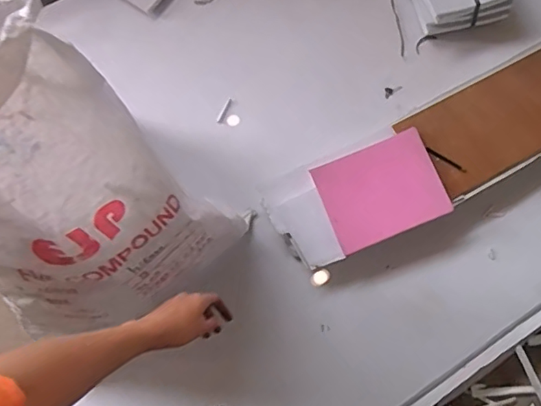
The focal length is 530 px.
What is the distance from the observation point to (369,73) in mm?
1330

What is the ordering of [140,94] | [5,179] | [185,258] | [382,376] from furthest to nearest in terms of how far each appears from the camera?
1. [140,94]
2. [382,376]
3. [185,258]
4. [5,179]

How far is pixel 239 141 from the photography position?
134.8 cm

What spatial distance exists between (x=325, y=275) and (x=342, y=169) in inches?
9.62

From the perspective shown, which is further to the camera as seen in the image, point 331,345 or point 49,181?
point 331,345

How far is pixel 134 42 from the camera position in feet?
4.46

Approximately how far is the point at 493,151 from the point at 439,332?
0.45 metres

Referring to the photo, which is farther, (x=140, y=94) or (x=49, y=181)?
(x=140, y=94)

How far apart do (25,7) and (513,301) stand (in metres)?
1.05

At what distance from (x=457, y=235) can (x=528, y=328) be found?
258 mm

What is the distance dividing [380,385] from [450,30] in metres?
0.89

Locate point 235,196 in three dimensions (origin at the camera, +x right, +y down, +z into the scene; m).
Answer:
(-0.077, -0.018, 1.352)

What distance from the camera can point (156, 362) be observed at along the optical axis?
1194mm

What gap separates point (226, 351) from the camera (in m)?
1.21

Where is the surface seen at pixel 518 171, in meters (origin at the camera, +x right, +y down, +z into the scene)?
(0.591, -0.074, 1.169)

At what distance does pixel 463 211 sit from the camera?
1.19m

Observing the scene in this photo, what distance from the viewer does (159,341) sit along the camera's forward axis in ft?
1.97

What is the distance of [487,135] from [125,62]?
2.891 feet

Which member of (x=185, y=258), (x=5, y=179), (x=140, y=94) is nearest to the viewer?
(x=5, y=179)

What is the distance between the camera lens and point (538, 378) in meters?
1.14

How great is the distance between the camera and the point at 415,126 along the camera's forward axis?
1214mm

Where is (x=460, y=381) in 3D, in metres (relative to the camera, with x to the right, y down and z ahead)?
(0.418, 0.392, 1.114)

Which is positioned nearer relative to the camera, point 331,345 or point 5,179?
point 5,179
